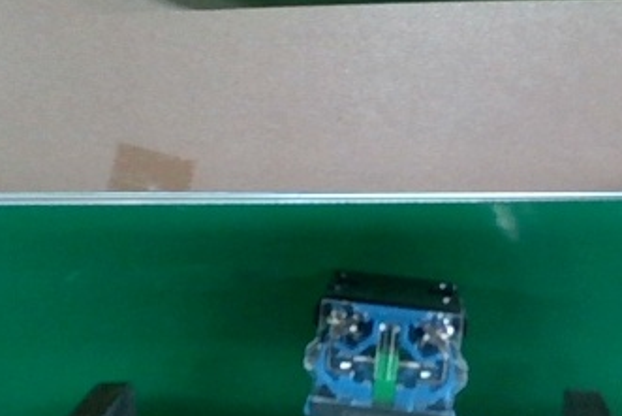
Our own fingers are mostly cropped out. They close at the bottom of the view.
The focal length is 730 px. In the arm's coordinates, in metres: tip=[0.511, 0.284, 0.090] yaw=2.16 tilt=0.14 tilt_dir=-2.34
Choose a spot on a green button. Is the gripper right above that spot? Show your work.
Green button: pixel (384, 388)
Spot straight below the gripper: (355, 407)
Gap right in the image ~ 0.009 m
Gap up in the image ~ 0.011 m
Image right, in the arm's axes = (cos(yaw), sin(yaw)) = (cos(2.16), sin(2.16)) = (-0.556, 0.831)
Image up, in the arm's axes = (-sin(yaw), cos(yaw)) = (-0.831, -0.556)
Move = gap right * image right + gap up * image up = 0.009 * (-0.556, 0.831) + 0.011 * (-0.831, -0.556) = (-0.014, 0.001) m
Goal = tip + move = (0.511, 0.284) + (-0.014, 0.001) = (0.497, 0.285) m
Length of the move = sqrt((-0.014)**2 + 0.001**2) = 0.014 m
Lined up (within 0.02 m)? 0.014 < 0.02, so yes
